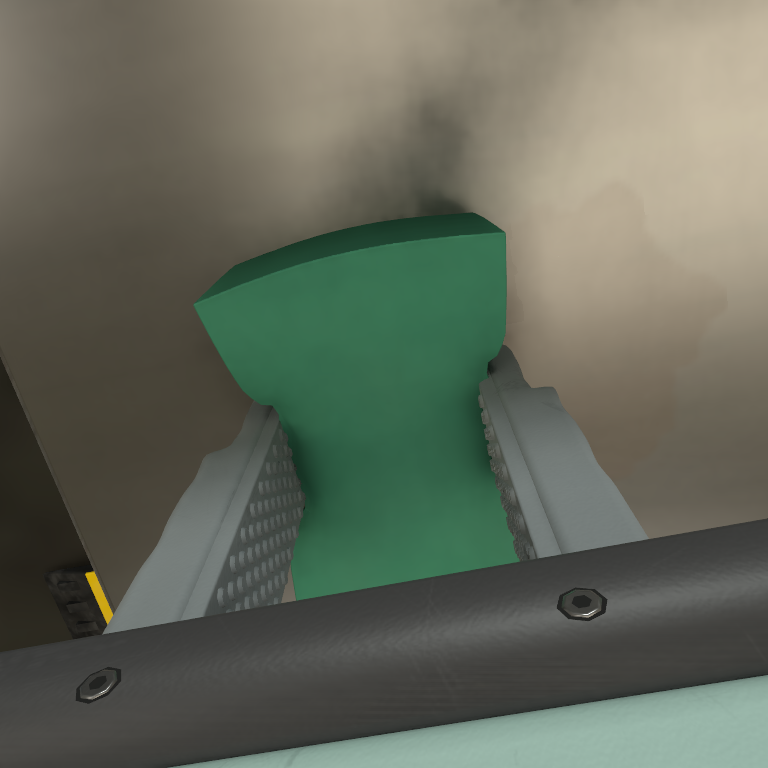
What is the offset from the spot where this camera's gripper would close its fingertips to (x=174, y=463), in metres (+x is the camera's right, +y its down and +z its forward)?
(-0.063, 0.017, 0.012)

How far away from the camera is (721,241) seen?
0.563 feet

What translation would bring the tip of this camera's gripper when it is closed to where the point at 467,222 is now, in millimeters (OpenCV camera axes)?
(18, -43, -33)

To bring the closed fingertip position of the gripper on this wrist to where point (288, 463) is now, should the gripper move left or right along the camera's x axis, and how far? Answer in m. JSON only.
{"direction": "left", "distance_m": 0.024}

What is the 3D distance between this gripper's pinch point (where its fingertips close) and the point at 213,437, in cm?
5.2

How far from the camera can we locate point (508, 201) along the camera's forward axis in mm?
169

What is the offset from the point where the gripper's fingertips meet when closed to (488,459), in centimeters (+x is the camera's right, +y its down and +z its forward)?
(2.4, 1.2, -2.5)

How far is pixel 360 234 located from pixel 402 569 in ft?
0.271

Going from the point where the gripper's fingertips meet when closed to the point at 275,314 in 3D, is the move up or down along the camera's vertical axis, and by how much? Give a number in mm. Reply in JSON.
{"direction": "up", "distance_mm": 21}

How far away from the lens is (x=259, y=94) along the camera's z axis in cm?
16.1

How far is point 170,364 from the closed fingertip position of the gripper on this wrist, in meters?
0.062

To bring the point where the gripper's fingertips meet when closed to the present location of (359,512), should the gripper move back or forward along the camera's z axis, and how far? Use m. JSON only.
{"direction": "back", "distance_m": 0.024}

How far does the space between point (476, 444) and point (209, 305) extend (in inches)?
2.70

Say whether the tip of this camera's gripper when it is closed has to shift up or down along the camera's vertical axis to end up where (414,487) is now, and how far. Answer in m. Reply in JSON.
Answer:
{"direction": "down", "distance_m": 0.019}

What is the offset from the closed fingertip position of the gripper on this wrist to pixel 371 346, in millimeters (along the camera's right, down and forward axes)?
(-4, -14, -39)

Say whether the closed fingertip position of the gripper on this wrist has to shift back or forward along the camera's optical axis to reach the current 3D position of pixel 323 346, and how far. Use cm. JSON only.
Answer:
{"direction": "back", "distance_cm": 3.9}

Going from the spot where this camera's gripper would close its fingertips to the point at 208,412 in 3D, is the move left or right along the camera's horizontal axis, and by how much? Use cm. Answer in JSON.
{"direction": "left", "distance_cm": 5.2}

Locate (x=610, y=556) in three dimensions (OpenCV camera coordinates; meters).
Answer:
(0.024, 0.018, 0.071)

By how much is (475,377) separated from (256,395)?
51 mm

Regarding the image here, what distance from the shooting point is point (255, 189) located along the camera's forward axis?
16.9 cm
